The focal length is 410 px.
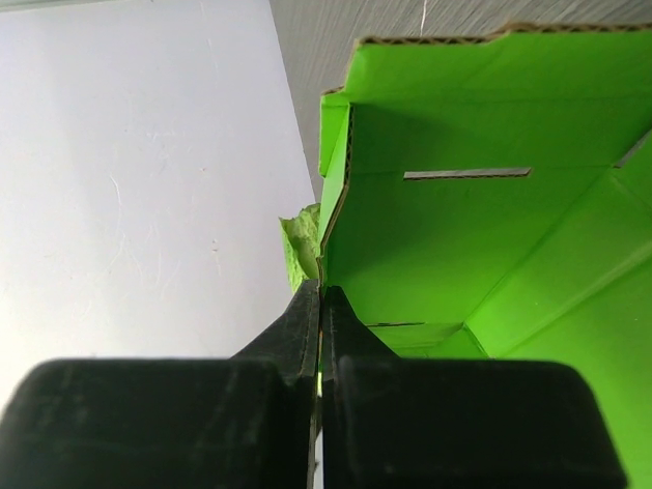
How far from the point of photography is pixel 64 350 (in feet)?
2.030

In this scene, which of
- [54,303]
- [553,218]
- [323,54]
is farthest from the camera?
[54,303]

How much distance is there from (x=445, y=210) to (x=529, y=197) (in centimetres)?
2.6

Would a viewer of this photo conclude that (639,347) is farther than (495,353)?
No

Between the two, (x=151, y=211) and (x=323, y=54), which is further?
(x=151, y=211)

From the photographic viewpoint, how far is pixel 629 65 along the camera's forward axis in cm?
8.7

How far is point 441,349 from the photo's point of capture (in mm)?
219

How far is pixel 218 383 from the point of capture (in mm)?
34

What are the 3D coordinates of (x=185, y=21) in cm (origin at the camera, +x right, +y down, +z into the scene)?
(-22.2, -35.2, 63.7)

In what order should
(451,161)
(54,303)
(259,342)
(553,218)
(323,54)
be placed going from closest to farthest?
1. (259,342)
2. (451,161)
3. (553,218)
4. (323,54)
5. (54,303)

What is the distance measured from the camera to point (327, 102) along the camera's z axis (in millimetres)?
95

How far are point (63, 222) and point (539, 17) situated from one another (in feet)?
2.215

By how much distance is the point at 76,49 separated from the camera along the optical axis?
612mm

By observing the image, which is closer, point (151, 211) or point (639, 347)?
point (639, 347)

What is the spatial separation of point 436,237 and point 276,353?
3.14 inches

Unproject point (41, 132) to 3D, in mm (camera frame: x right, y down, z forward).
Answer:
(-426, -169, 607)

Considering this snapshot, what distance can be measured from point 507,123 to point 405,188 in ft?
0.105

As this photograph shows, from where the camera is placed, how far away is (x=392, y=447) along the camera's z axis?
0.100ft

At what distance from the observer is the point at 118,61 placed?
2.041 ft

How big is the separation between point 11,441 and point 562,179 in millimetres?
135

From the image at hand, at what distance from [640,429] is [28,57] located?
0.794 metres

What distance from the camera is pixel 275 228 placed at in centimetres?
66.8

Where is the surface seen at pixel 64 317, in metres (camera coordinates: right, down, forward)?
(-0.399, 0.112, 0.618)
